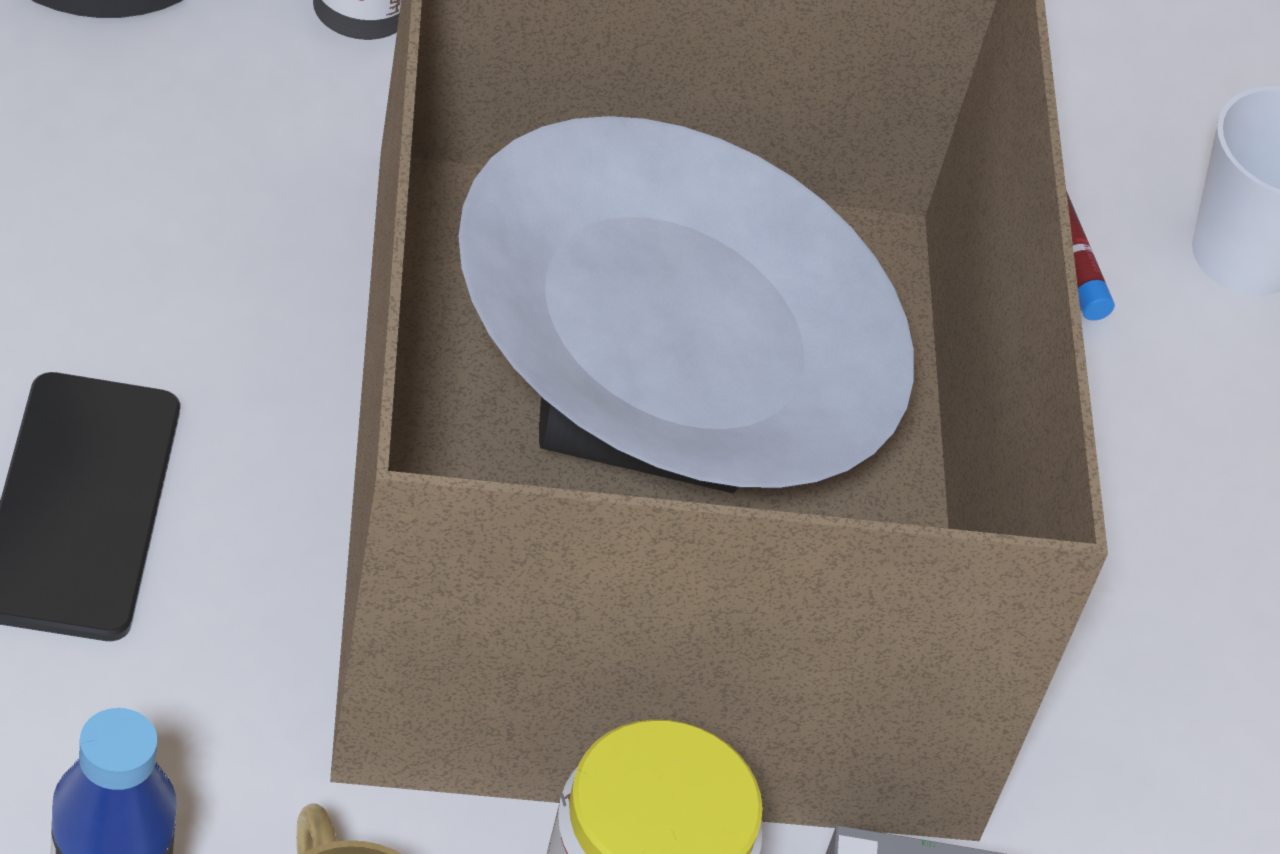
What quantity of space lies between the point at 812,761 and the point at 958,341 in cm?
28.0

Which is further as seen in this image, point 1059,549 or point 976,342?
point 976,342

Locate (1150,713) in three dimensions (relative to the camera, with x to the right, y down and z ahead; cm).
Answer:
(24.6, 13.8, 151.9)

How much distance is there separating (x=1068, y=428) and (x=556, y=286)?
0.877 feet

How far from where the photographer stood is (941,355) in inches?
64.10

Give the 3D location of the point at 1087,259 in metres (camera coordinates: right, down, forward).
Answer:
(0.239, -0.089, 1.684)

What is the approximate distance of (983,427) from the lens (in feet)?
4.974

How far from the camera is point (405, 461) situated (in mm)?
1541

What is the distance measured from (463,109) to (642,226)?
0.161 meters

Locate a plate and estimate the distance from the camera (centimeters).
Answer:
(686,302), 151.2 centimeters

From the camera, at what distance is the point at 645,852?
1261mm

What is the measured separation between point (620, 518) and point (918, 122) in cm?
45.5

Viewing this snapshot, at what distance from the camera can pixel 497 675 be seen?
4.451ft

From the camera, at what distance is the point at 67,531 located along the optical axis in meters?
1.476

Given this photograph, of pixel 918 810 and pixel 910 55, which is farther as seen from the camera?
pixel 910 55

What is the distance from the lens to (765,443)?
4.800 feet

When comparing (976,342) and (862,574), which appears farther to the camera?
(976,342)

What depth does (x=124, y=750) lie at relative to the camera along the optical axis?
1.235m
